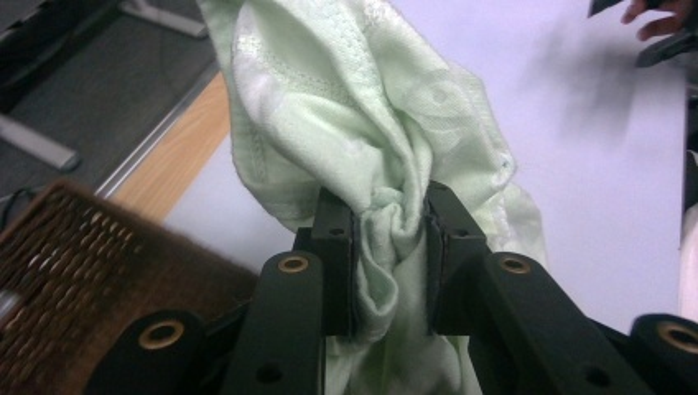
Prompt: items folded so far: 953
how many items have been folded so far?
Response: 953 items

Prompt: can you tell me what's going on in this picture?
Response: a black gripper is pinching a bunched-up pale green piece of fabric above a white table, with a brown woven basket off to the left.

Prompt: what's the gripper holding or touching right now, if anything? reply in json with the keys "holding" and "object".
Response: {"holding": true, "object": "pale green cloth"}

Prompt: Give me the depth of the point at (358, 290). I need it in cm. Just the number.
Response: 8.9

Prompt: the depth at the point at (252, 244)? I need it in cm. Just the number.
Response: 37.9

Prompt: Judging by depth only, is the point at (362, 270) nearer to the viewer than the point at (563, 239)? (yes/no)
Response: yes

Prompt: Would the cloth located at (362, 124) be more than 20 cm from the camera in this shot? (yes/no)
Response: no

